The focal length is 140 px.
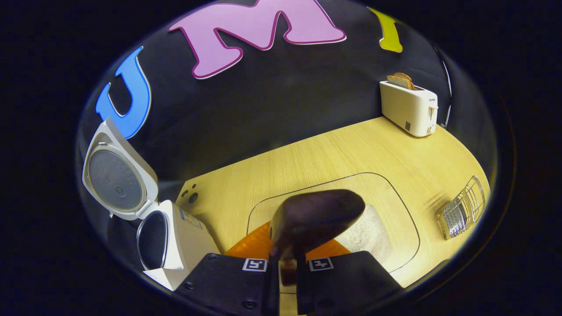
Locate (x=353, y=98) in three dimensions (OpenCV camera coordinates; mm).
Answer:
(226, -230, 356)

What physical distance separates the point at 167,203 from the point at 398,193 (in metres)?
0.479

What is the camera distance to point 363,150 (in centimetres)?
35.4

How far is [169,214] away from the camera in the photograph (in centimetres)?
17.0

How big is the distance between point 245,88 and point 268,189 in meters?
0.303

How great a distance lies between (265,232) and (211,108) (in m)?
0.333

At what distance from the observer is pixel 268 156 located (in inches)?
19.43

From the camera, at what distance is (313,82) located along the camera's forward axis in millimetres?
301

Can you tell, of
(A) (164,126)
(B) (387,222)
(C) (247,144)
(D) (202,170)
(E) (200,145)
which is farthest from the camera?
(D) (202,170)

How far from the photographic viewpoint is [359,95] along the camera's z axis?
0.350 meters

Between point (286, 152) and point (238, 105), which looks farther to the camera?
point (286, 152)

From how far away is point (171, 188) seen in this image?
1.673ft

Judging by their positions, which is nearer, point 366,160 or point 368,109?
point 366,160

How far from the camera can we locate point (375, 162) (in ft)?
1.007

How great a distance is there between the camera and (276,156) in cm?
47.8

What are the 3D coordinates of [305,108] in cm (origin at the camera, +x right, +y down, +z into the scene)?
(6.8, -17.6, 36.9)

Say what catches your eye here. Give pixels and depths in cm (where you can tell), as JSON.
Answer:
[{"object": "clear tray", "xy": [395, 206]}, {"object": "rice cooker", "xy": [176, 243]}, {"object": "white rice", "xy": [365, 230], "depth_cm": 17.6}, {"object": "metal chopstick holder", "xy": [461, 209]}, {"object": "wooden table", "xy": [329, 154], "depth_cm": 39.6}, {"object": "white toaster", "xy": [408, 108]}]

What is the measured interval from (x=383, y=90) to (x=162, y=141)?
0.750 metres
